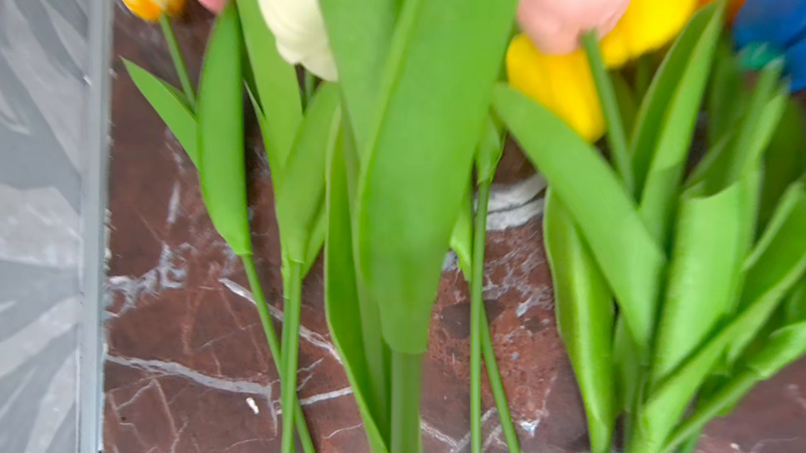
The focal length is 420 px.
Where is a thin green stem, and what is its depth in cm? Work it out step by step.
Location: (165, 21)
Edges: (162, 14), (194, 109)
Apparent size = √((194 - 162)² + (109 - 14)²) = 100 px
True size ≈ 4.8 cm
Depth = focal length · true size / apparent size = 420 · 4.8 / 100 = 20.2 cm
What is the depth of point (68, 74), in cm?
29.0
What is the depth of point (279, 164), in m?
0.185
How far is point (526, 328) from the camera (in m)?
0.183
